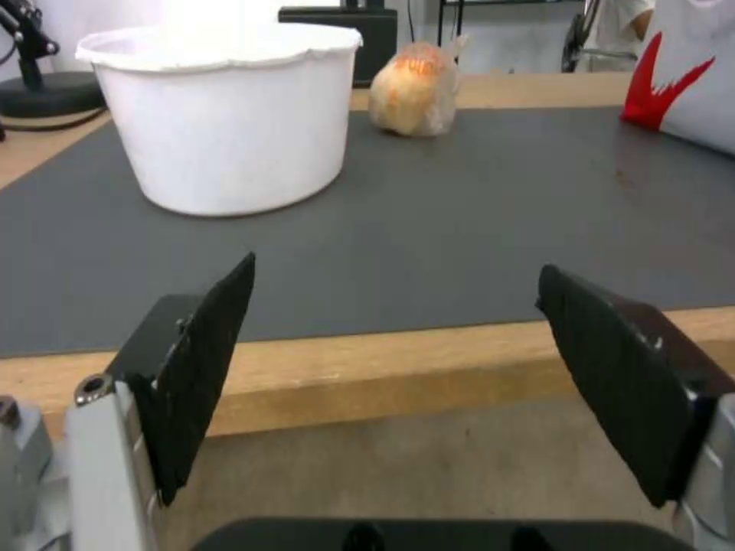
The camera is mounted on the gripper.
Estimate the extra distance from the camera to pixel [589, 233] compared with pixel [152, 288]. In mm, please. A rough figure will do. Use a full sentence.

Taking pixel [152, 288] as the reference, pixel [589, 233] is farther away by 53 millimeters.

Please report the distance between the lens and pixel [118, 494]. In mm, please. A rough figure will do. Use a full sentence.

Seen from the camera, pixel [118, 494] lies at a depth of 61 millimeters.

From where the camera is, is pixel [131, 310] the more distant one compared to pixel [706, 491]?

yep

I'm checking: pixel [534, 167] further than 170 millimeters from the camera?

yep

